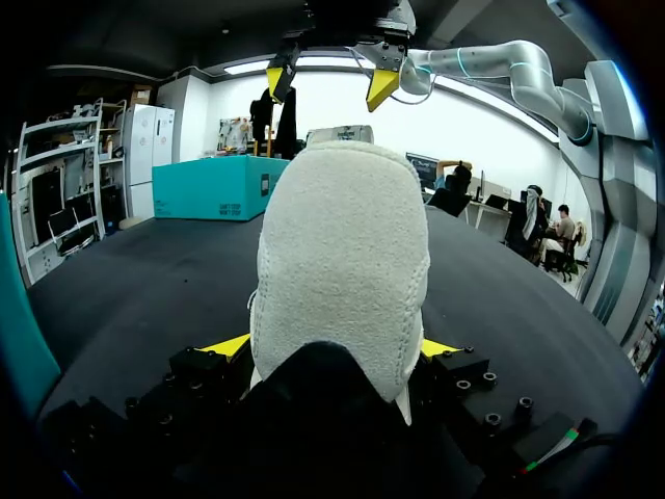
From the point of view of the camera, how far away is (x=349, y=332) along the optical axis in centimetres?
6.6

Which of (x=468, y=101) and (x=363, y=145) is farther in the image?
(x=468, y=101)

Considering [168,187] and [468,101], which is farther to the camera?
[468,101]

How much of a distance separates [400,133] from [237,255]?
317.6 centimetres

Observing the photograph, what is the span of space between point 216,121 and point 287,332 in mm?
3977

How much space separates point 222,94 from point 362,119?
2372 millimetres

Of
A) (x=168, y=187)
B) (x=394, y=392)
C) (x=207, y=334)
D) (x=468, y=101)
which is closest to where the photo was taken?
(x=394, y=392)

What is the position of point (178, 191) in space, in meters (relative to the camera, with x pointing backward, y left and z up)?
(-0.414, 0.361, 0.149)

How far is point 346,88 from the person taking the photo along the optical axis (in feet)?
8.274

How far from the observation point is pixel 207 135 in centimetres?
286.0

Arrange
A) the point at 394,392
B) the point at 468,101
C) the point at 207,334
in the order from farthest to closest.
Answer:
1. the point at 468,101
2. the point at 207,334
3. the point at 394,392

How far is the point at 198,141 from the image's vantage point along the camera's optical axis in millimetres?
2744

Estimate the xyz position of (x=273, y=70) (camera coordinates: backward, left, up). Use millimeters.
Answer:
(-150, 54, 177)

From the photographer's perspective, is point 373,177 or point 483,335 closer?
point 373,177

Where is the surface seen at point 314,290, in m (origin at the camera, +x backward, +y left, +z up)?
(-0.068, 0.005, -0.011)

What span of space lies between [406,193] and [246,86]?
3.922m

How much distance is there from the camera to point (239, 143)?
9.579 ft

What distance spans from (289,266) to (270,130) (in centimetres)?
260.4

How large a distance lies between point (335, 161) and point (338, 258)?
0.033 metres

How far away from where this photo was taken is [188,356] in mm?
67

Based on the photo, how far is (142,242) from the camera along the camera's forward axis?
11.39 inches

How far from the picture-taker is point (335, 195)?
6.9 centimetres

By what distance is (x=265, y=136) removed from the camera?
7.477 feet
